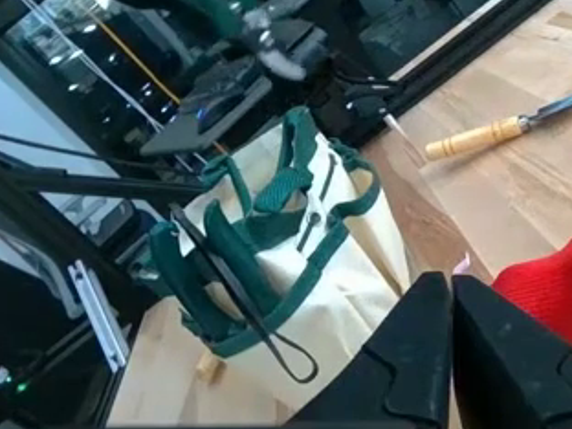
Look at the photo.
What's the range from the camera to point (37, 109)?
3.797 m or so.
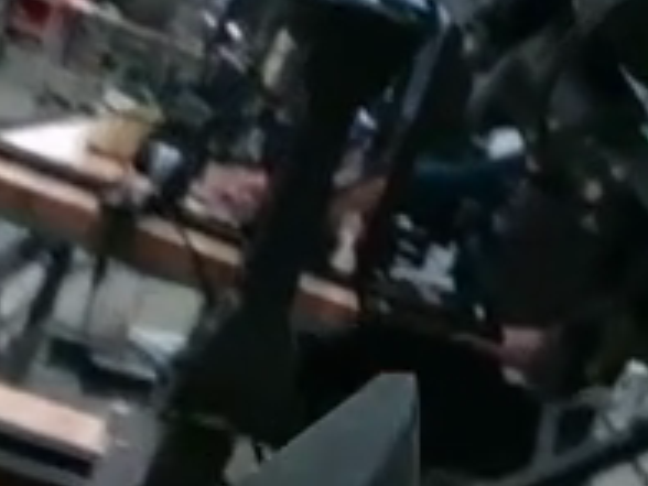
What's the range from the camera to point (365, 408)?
0.096 m or so.
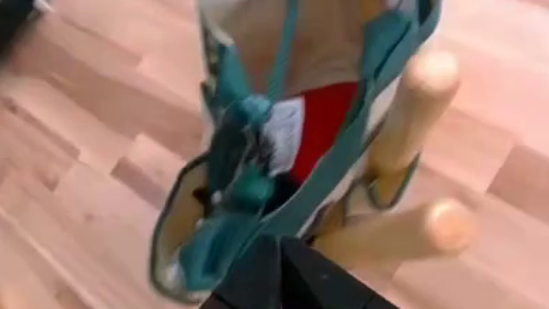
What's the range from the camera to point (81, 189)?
0.377 m or so.
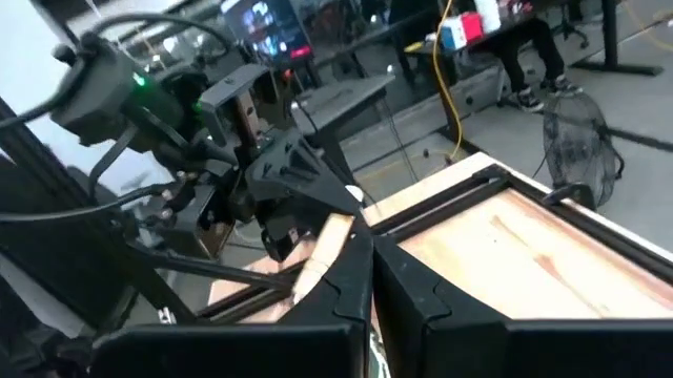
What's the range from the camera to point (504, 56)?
2.682 m or so.
